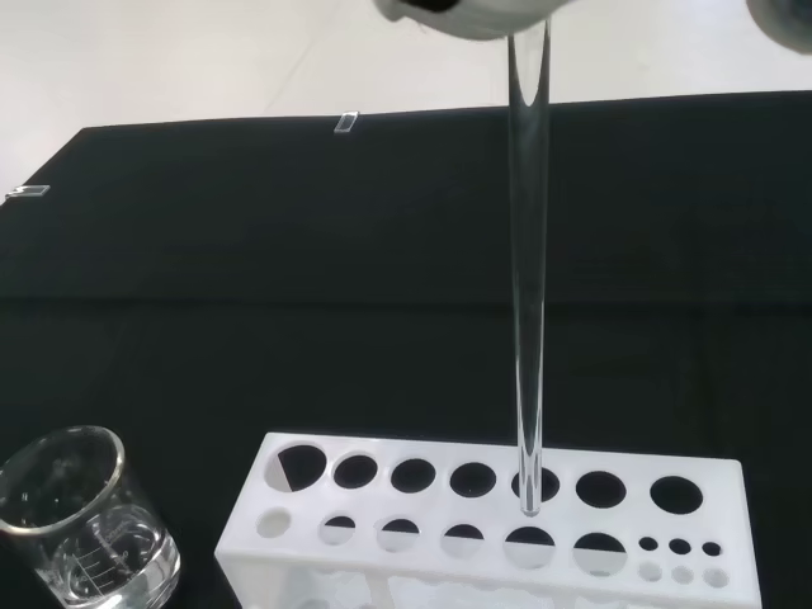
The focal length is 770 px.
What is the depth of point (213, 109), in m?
2.520
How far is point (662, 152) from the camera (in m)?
0.727
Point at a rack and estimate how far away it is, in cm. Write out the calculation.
Pixel: (711, 487)
Edges: (227, 520), (749, 520)
Apparent size = 749 − 227 = 522 px
True size ≈ 22.4 cm
Depth = focal length × true size / apparent size = 770 × 22.4 / 522 = 33.0 cm
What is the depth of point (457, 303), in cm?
59.6
